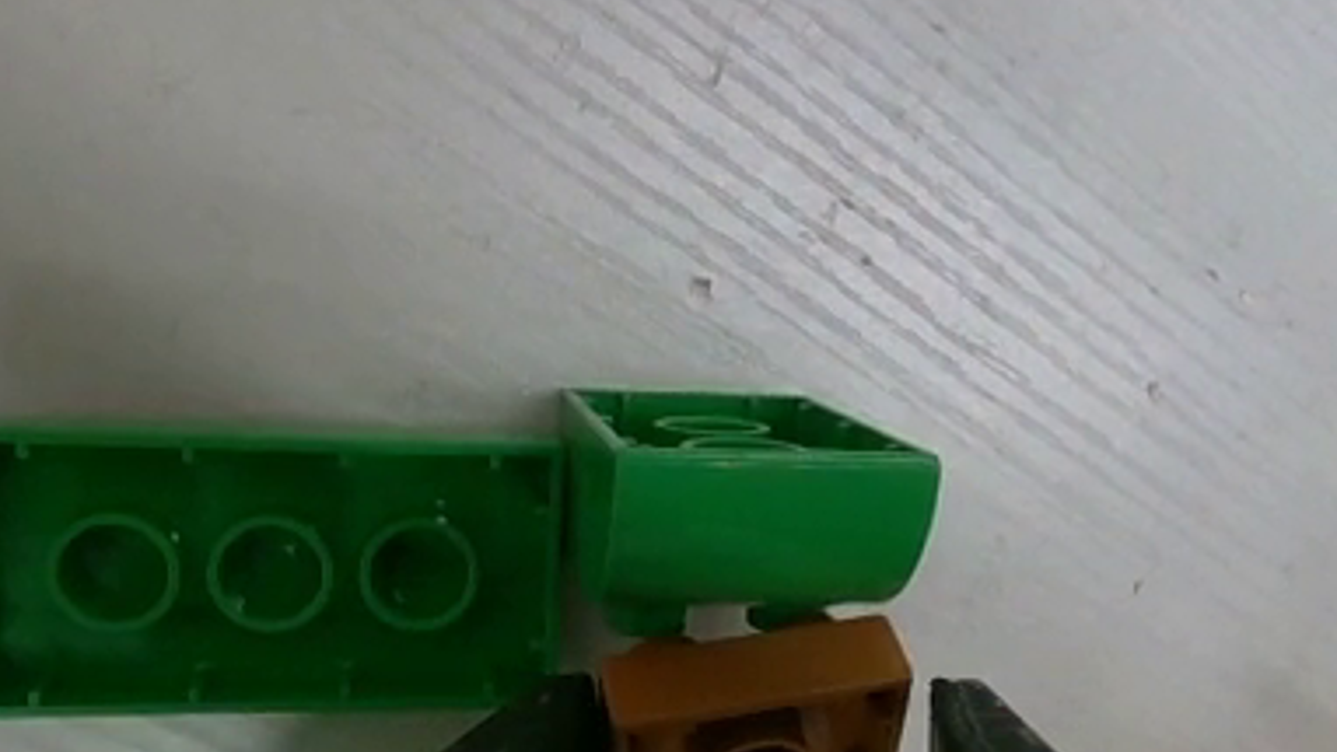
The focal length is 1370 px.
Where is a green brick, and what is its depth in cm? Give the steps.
Location: (141, 571)
Opposite edges: (252, 431), (252, 708)
Size in the image = 708 - 431 = 277 px
True size: about 3.1 cm
Depth = focal length * true size / size in the image = 1370 * 3.1 / 277 = 15.3 cm
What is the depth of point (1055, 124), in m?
0.18
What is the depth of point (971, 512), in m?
0.18
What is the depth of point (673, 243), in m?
0.17
